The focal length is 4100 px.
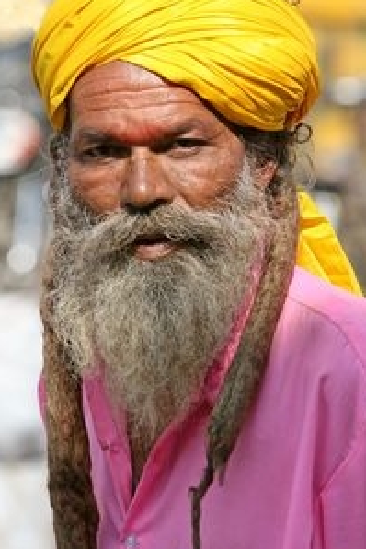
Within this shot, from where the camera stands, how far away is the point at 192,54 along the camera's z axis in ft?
14.1

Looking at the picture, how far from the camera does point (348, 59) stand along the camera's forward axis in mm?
18129

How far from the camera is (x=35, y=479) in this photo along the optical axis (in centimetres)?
935

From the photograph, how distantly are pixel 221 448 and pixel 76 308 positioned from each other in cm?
37

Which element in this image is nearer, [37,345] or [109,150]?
[109,150]

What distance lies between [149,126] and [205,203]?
4.3 inches

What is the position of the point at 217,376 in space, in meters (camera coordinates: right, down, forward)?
(0.04, 0.11, 4.27)

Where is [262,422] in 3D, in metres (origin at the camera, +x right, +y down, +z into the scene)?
(0.08, 0.15, 4.14)

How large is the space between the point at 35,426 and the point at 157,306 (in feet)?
16.8

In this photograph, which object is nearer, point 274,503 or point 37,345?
point 274,503

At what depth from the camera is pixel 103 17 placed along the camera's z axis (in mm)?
4316

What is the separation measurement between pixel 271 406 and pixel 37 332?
544cm

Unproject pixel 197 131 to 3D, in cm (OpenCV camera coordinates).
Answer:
(2, -15, 432)

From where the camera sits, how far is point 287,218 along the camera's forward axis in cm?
437

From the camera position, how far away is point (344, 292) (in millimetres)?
4373

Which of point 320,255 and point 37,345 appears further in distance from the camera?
point 37,345

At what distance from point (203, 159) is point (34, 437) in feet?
16.6

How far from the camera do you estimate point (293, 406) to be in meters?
4.13

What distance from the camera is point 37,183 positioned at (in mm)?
16066

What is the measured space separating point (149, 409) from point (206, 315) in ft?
0.38

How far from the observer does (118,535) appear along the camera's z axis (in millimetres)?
4508
